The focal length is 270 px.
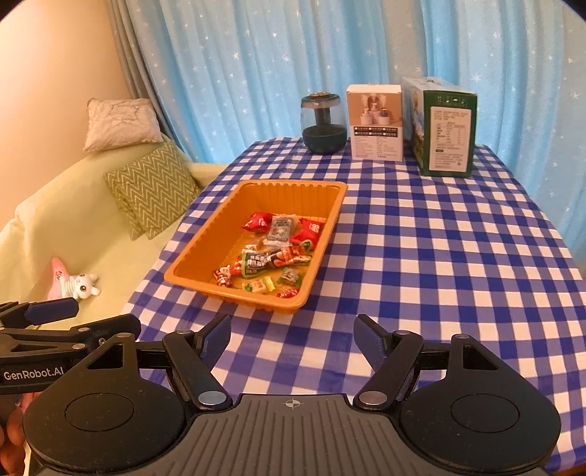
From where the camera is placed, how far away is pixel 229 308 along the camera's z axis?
0.386 m

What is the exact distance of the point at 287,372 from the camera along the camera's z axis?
11.85 inches

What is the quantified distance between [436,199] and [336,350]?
0.366 m

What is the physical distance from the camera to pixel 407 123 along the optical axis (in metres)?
0.665

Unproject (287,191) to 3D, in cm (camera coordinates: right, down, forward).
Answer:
(-0.9, -11.6, 50.4)

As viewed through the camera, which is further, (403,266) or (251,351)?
(403,266)

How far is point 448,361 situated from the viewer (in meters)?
0.068

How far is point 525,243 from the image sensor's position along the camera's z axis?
1.175 ft

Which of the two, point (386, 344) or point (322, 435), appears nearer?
point (322, 435)

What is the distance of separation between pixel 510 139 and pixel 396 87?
0.483 metres

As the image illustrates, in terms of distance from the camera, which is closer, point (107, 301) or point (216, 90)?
point (107, 301)

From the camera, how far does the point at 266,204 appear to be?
0.534 metres

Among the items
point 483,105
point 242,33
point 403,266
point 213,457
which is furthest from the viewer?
point 242,33

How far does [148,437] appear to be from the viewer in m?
0.040

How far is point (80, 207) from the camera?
1.005 meters

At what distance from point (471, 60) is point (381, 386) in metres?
0.890

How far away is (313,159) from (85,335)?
2.232ft

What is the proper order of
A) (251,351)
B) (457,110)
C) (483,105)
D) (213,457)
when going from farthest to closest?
1. (483,105)
2. (457,110)
3. (251,351)
4. (213,457)

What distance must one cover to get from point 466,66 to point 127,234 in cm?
159.1

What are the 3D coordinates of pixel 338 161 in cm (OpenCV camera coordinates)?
(11.8, -23.6, 67.1)

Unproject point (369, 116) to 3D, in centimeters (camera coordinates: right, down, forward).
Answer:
(18.5, -32.8, 58.0)

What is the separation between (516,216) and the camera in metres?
0.405

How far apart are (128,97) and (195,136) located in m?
0.597
